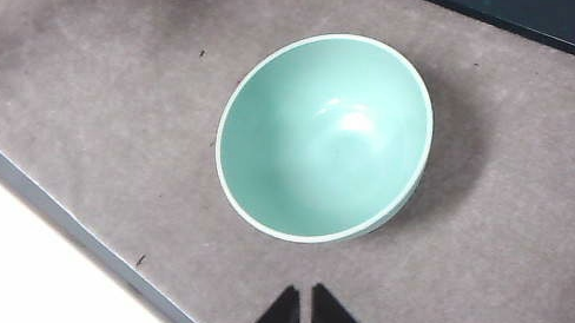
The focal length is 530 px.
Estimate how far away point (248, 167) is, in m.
0.30
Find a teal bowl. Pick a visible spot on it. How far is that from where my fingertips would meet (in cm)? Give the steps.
Where the fingertips would meet: pixel (306, 303), depth ≈ 12.3 cm
Teal bowl: pixel (323, 140), depth ≈ 33.3 cm
Forward = object depth - fingertip depth = 33.3 - 12.3 = 21.0 cm
Right of the fingertips ≈ 1.2 cm
Down from the fingertips ≈ -5.1 cm
Distance = √(forward² + right² + down²) = √(21.0² + 1.2² + (-5.1)²) = 21.6 cm
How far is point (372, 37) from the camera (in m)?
0.36
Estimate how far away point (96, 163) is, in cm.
39.7
